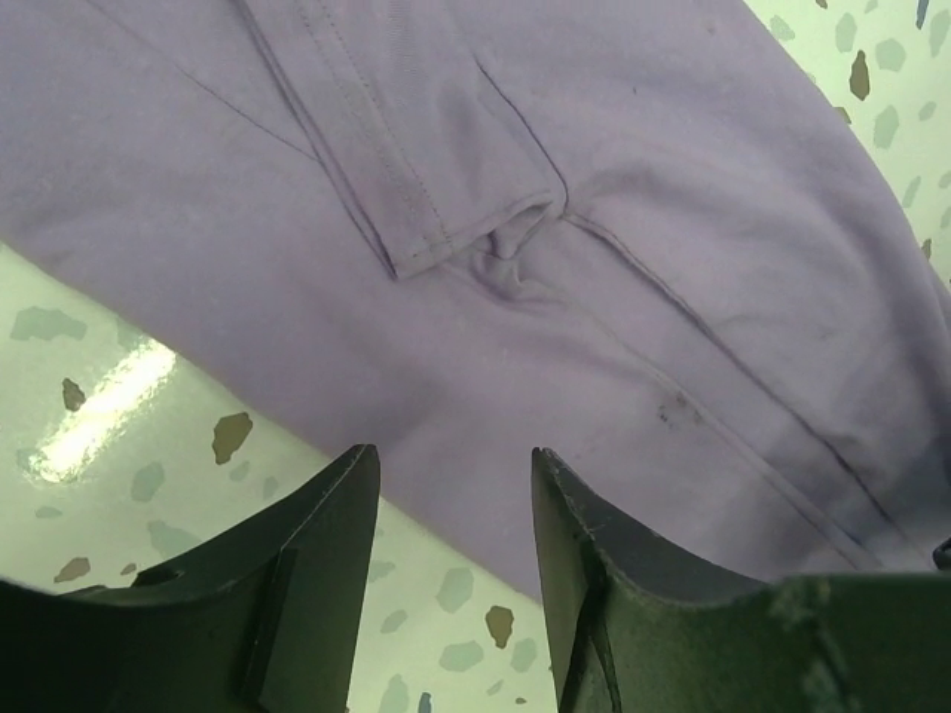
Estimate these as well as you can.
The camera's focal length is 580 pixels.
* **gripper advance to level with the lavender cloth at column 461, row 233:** 0.093 m
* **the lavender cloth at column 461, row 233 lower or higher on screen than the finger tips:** higher
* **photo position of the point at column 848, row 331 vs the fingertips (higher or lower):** higher
